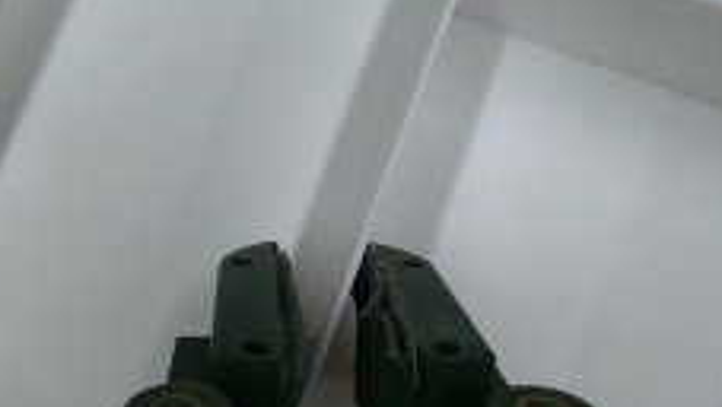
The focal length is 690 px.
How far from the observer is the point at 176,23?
6.26 inches

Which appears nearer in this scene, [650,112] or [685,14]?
[685,14]

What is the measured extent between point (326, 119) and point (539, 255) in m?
0.06

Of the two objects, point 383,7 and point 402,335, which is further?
point 383,7

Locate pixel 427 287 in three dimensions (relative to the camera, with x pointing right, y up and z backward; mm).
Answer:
(9, -11, -94)

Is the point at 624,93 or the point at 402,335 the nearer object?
the point at 402,335

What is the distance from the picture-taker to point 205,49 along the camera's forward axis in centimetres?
15.9

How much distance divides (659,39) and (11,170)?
137 millimetres

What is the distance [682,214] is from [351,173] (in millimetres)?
75

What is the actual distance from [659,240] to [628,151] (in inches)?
0.84

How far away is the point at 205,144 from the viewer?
15.5 centimetres

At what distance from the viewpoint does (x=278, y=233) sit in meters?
0.15

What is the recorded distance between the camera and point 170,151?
0.15 meters

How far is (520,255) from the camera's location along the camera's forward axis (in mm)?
165

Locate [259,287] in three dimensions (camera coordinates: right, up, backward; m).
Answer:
(-0.014, -0.011, -0.091)

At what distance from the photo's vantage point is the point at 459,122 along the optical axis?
0.17m

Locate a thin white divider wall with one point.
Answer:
(402, 93)

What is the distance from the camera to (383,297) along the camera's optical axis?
9.3cm
